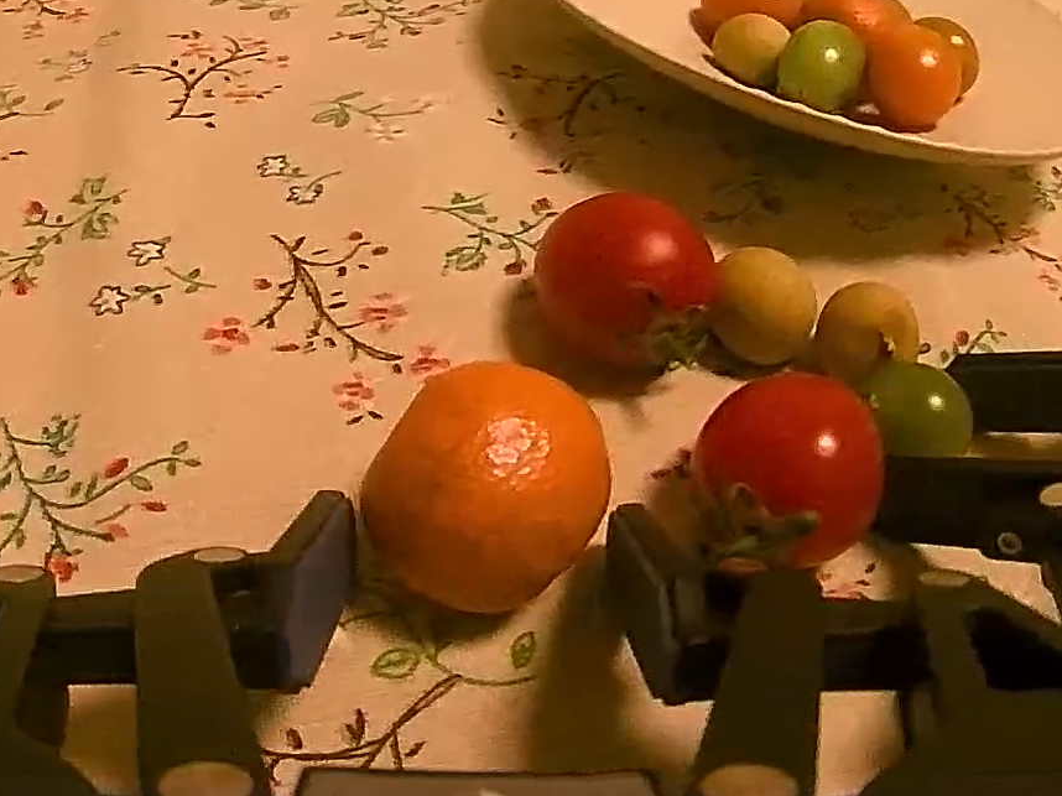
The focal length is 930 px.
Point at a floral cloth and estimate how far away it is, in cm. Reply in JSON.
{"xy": [77, 268], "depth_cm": 21.1}
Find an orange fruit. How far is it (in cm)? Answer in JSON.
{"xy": [483, 497], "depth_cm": 13.4}
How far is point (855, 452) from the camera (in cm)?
15.5
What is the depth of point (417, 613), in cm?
15.6
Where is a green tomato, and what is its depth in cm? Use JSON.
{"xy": [820, 72], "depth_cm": 26.2}
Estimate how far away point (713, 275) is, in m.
0.20
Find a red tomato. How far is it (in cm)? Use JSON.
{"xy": [792, 441], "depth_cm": 15.5}
